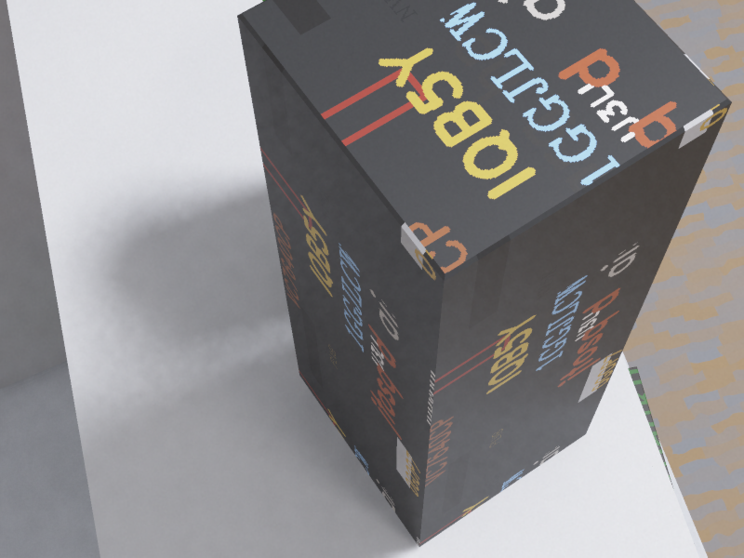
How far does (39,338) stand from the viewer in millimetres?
769

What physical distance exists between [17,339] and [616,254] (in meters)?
0.557

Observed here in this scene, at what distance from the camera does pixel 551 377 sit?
0.326 m

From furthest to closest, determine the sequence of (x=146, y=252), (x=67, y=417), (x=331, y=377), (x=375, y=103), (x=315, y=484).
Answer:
(x=67, y=417) → (x=146, y=252) → (x=315, y=484) → (x=331, y=377) → (x=375, y=103)

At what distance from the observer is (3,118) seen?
580 millimetres

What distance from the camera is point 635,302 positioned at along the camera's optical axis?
1.037ft

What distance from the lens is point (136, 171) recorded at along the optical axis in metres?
0.462

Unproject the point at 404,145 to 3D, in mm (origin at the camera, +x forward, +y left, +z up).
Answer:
(235, -6, 25)

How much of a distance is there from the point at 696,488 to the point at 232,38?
1049 millimetres

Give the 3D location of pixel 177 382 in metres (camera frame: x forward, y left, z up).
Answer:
(0.426, 0.066, -0.035)

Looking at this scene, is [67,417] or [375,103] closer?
[375,103]

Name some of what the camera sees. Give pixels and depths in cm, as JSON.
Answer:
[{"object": "box", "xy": [469, 219], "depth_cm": 22.7}]

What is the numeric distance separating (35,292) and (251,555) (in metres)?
0.367

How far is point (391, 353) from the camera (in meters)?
0.289

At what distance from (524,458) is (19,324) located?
44.1 centimetres

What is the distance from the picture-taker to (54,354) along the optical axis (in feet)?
2.613

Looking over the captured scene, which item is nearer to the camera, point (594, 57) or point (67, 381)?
point (594, 57)

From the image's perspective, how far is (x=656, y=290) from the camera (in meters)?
1.500
